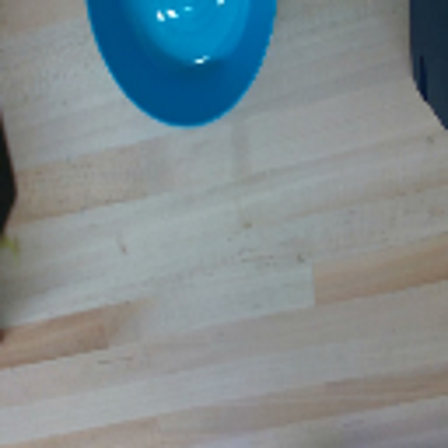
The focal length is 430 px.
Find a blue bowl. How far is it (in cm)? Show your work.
Location: (183, 57)
Edges: (106, 63), (260, 63)
Size in the image = 260 - 106 = 154 px
Physical size ≈ 10.5 cm
Distance = focal length * physical size / size in the image = 430 * 10.5 / 154 = 29.3 cm
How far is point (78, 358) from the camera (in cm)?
42.0
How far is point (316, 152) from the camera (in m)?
0.345
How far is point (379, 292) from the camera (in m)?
0.395
